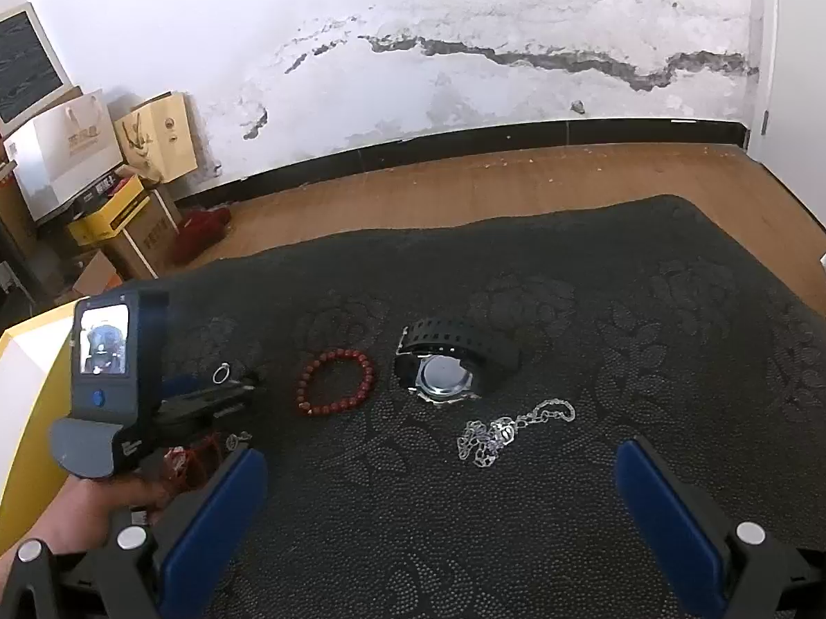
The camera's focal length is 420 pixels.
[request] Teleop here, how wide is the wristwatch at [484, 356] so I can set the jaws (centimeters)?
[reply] Looks like 7.1 centimeters.
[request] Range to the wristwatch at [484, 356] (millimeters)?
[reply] Maybe 260 millimeters.
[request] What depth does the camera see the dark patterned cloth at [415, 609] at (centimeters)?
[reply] Close to 20.7 centimeters.
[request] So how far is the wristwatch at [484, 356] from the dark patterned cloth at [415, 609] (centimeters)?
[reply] approx 16.1 centimeters
